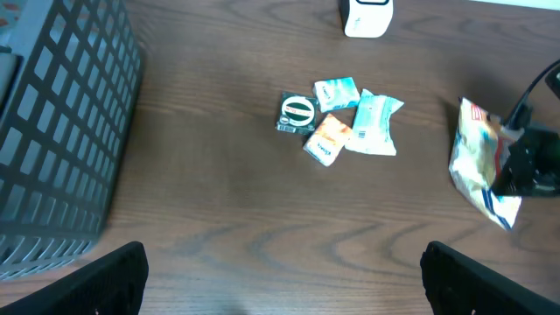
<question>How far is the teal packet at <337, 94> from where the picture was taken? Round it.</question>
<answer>~49 cm</answer>
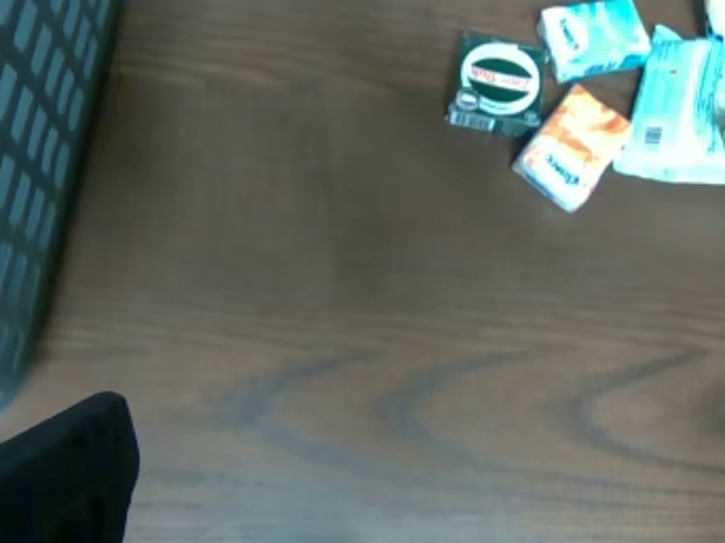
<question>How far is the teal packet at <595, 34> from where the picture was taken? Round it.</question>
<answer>~49 cm</answer>
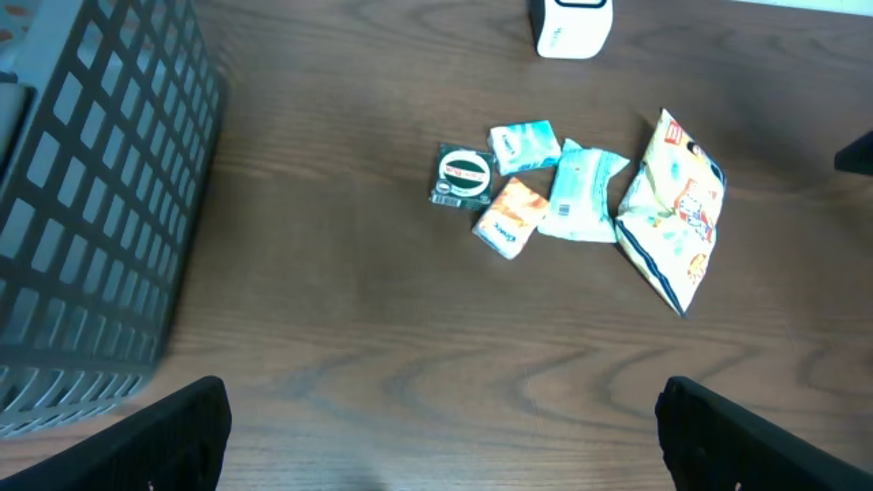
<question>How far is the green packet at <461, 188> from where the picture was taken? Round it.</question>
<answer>~47 cm</answer>
